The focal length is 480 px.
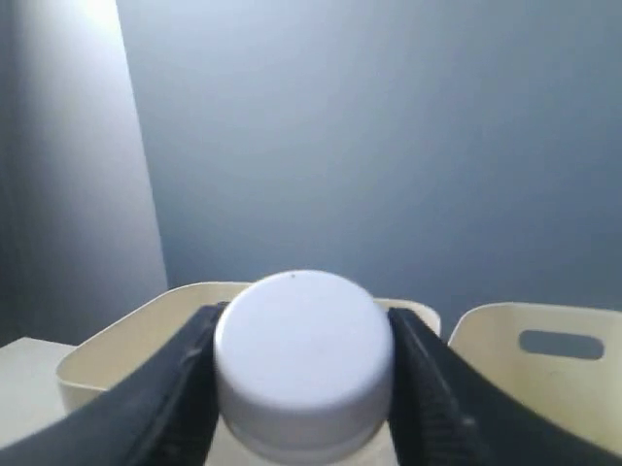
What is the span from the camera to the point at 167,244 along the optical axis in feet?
3.701

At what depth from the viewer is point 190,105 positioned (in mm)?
984

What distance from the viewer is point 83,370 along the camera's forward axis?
1.608 ft

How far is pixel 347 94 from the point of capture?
83.1 cm

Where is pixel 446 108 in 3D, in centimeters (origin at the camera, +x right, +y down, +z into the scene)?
(21.9, -16.7, 76.8)

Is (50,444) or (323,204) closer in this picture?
(50,444)

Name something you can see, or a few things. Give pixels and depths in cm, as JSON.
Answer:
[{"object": "white screw cap", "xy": [303, 360], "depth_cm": 9.3}]

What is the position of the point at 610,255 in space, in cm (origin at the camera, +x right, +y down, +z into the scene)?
(45.1, 6.5, 72.4)

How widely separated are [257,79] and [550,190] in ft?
1.770

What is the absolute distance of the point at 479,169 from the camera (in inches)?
30.38

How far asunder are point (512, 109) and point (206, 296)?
1.732ft

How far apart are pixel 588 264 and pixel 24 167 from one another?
4.440ft

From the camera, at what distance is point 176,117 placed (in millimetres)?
1011

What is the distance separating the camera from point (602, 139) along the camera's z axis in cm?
69.0

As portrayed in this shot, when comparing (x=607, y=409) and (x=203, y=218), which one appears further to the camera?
(x=203, y=218)

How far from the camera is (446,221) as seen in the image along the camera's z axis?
81.7 centimetres

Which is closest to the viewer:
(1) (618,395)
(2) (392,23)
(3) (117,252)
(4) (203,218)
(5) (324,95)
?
(1) (618,395)

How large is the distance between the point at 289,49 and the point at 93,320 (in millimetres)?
980
